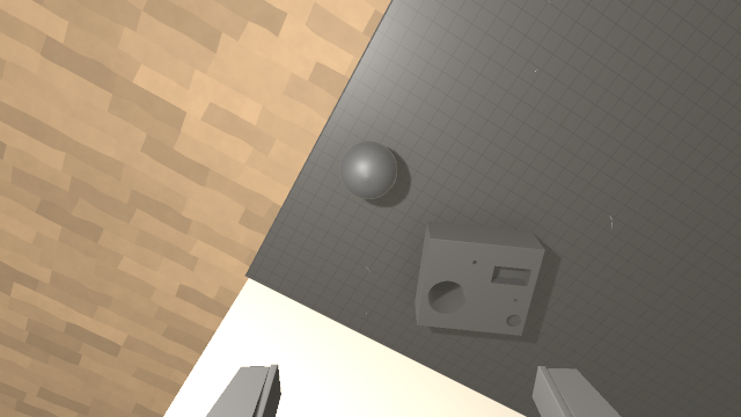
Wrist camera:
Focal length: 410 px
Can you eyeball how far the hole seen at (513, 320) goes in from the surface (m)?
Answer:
0.007 m.
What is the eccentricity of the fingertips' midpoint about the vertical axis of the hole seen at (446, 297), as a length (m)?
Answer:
0.214 m.
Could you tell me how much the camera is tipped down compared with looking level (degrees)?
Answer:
68°.
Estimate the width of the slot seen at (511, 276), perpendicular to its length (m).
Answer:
0.023 m.
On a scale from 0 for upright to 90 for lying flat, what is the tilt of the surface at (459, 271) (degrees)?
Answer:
90°.
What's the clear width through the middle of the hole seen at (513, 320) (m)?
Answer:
0.018 m.
